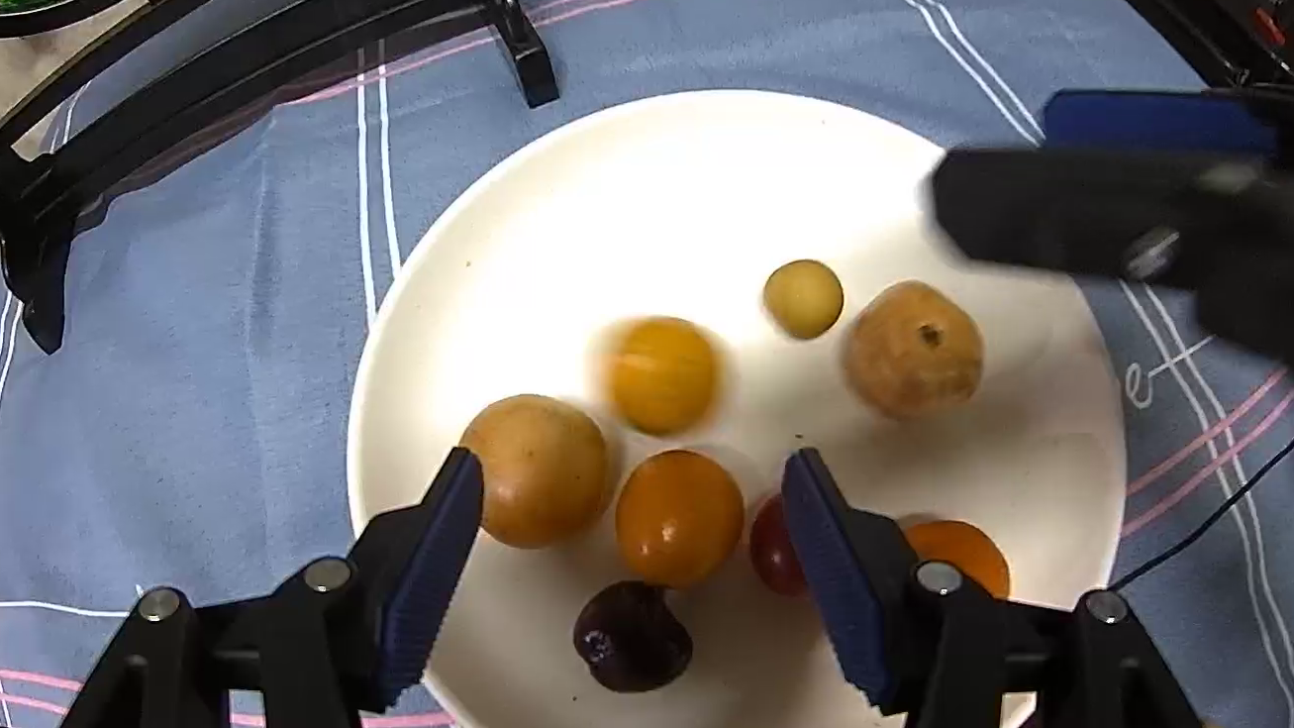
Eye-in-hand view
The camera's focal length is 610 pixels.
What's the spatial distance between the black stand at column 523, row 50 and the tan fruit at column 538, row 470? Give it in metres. approx 0.205 m
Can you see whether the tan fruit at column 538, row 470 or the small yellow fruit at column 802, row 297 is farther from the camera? I'd go with the small yellow fruit.
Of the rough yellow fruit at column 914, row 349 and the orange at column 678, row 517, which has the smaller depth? The orange is in front.
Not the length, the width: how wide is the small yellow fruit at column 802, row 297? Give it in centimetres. Maybe 2.6 cm.
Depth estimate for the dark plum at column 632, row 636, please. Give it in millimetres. It's 141 mm away.
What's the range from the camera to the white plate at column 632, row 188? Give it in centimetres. It's 23.0 cm away.
